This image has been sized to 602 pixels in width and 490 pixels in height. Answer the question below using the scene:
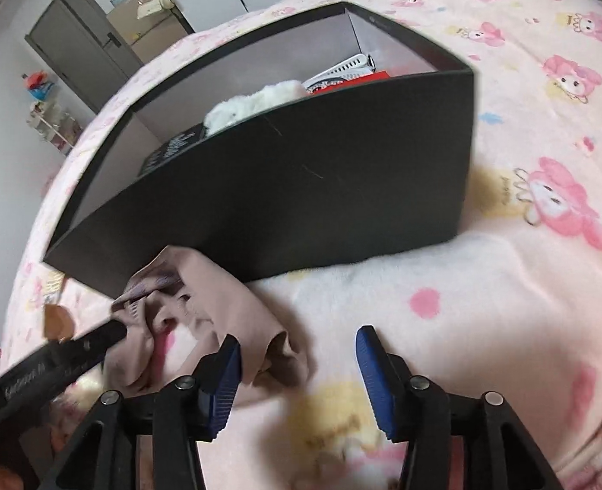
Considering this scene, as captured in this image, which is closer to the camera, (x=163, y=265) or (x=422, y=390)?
(x=422, y=390)

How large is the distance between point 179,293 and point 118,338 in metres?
0.065

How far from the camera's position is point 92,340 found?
0.134m

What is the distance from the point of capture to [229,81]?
0.888 feet

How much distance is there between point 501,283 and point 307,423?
0.378ft

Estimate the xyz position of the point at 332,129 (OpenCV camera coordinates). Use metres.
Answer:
(0.011, -0.042, 0.090)

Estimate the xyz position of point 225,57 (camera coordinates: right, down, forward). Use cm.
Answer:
(-8.6, -21.7, 24.4)

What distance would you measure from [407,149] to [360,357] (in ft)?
0.288

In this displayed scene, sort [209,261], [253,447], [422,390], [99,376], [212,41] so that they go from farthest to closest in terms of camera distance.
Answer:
[212,41] > [99,376] > [209,261] > [253,447] > [422,390]

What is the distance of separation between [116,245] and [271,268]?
10.2 cm

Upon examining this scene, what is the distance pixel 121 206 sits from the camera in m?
0.115

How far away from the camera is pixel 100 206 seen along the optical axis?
0.113 m

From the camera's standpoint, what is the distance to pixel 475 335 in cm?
9.5

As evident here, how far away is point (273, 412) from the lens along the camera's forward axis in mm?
113

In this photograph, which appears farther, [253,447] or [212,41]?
[212,41]

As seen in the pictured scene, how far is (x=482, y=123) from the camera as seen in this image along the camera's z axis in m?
0.161

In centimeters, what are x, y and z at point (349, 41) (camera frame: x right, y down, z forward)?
(5.4, -23.1, 23.3)

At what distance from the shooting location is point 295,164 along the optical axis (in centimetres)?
10.3

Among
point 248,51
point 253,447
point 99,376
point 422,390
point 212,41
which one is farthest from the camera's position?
point 212,41

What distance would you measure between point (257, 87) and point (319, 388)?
31.5cm

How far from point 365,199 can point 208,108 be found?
0.278m

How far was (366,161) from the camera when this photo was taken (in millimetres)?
102

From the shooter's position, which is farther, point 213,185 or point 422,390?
point 213,185
